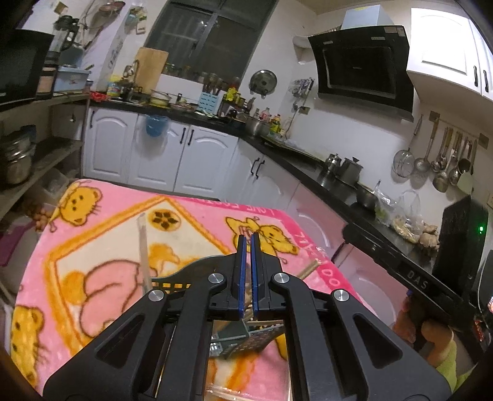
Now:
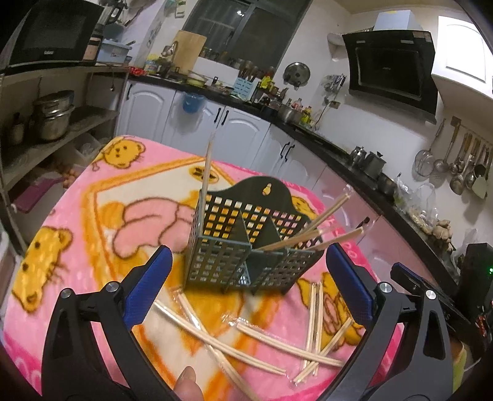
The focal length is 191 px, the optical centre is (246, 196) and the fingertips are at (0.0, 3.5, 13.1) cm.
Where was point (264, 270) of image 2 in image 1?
[235, 338]
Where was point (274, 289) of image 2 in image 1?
[247, 350]
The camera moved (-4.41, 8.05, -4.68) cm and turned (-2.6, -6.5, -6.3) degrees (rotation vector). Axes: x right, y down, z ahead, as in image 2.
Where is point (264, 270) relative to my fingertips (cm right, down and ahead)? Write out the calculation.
Match in image 1: (235, 338)
Lens distortion: too large to triangulate
Estimated depth ~ 24.5 cm
Right of the camera ~ 2.5 cm
Down from the camera ~ 10.1 cm
Offset = (right, down, depth) - fingertips = (2.5, 10.1, 24.5) - (0.0, 3.5, 13.1) = (2.5, 6.6, 11.4) cm
Would the fingertips close on that exact spot? no
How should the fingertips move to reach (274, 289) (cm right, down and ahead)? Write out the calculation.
Match in image 1: (247, 350)
Lens distortion: too large to triangulate
Estimated depth ~ 28.4 cm
Right of the camera ~ 4.6 cm
Down from the camera ~ 15.2 cm
Offset = (right, down, depth) - fingertips = (4.6, 15.2, 28.4) - (0.0, 3.5, 13.1) = (4.6, 11.7, 15.3) cm
Would the fingertips close on that exact spot? no
